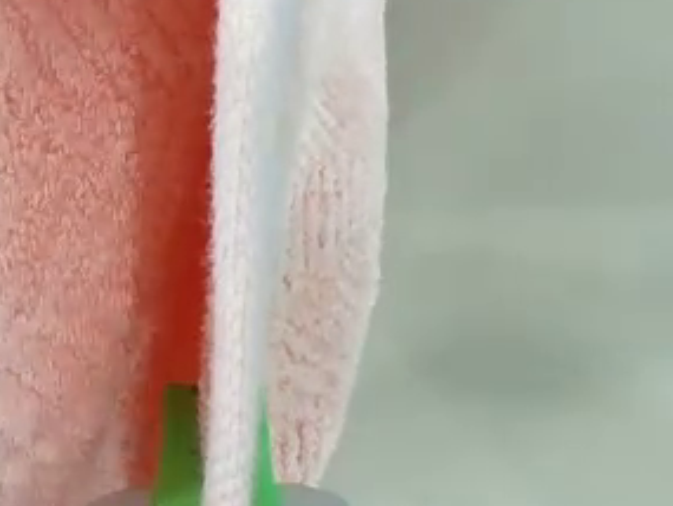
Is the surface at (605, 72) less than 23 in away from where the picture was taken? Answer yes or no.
yes
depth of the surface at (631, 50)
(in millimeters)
454
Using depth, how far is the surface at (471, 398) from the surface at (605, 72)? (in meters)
0.211
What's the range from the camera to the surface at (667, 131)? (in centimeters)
46.4
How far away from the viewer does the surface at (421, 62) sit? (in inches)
18.6
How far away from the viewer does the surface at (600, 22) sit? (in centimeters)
45.2
